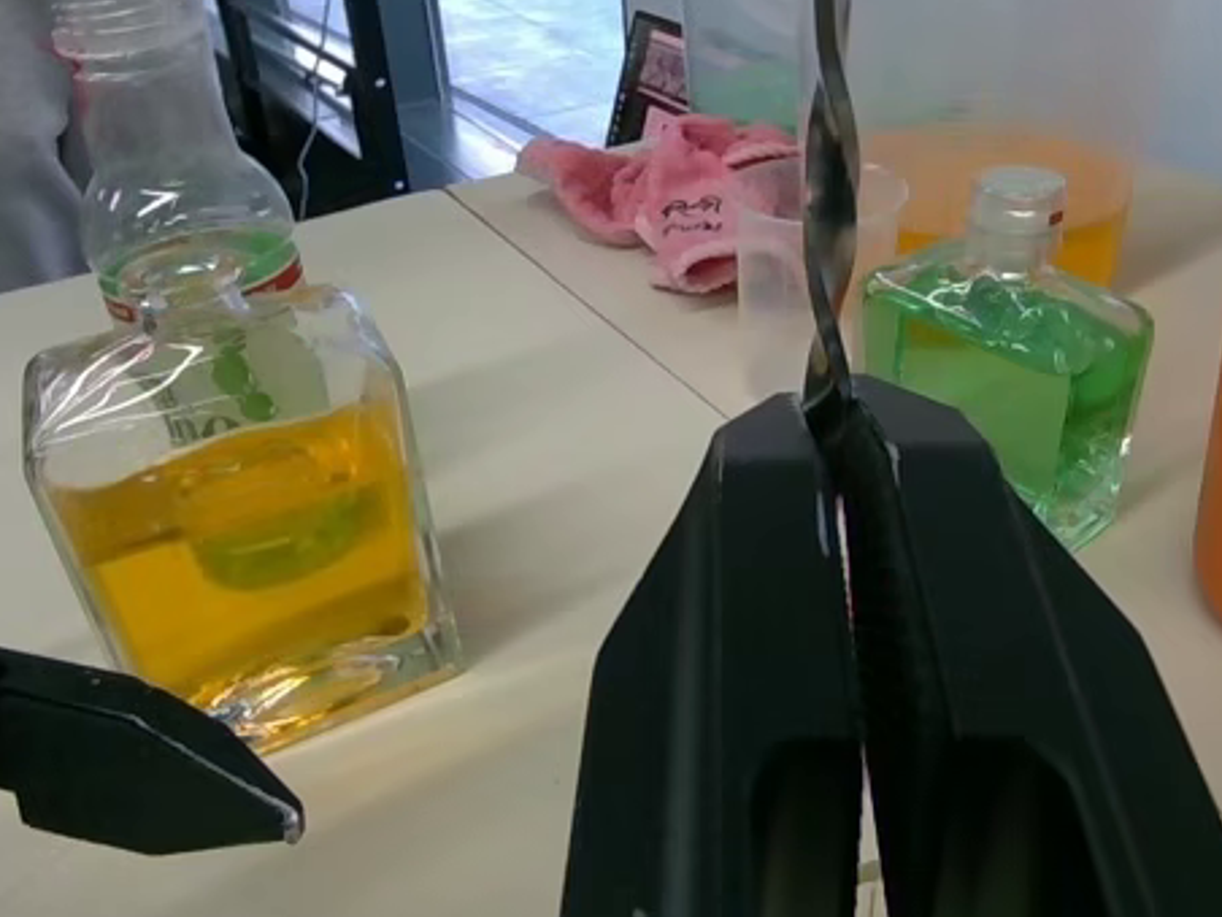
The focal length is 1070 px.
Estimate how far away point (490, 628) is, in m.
0.342
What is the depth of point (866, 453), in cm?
7.7
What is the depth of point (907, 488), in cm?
7.1
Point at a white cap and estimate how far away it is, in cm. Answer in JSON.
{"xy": [1020, 201], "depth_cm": 34.1}
